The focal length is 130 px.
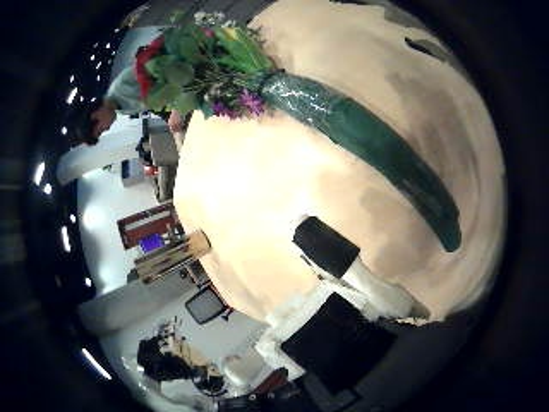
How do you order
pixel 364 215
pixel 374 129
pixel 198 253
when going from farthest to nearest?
pixel 198 253, pixel 364 215, pixel 374 129

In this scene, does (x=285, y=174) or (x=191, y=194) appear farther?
(x=191, y=194)

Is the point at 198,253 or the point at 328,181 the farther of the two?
the point at 198,253

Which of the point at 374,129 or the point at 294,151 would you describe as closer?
the point at 374,129

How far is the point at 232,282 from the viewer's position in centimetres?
44.5

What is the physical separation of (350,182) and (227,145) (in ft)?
0.758

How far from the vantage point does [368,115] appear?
0.074m

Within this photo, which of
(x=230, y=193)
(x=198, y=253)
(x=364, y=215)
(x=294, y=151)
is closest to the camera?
(x=364, y=215)

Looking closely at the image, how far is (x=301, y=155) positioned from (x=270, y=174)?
58 millimetres

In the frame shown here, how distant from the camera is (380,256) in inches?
4.96

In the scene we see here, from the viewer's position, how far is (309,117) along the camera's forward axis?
0.099m

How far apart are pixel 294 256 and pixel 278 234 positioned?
48mm

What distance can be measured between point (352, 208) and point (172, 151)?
3.105 meters

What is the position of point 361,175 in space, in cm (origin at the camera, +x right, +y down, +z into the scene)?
(10.0, -3.0, 12.3)

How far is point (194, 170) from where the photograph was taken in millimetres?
370

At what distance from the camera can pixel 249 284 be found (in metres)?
0.358

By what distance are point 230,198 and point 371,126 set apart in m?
0.273

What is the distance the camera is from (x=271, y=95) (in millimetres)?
106

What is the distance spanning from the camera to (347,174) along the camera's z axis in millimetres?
133

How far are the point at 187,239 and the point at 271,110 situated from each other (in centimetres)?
46.5

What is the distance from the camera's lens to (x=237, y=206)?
10.88 inches

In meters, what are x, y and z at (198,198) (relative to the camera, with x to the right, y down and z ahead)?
(-0.248, -0.016, 0.407)

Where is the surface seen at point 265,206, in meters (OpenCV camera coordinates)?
(-0.010, 0.007, 0.226)
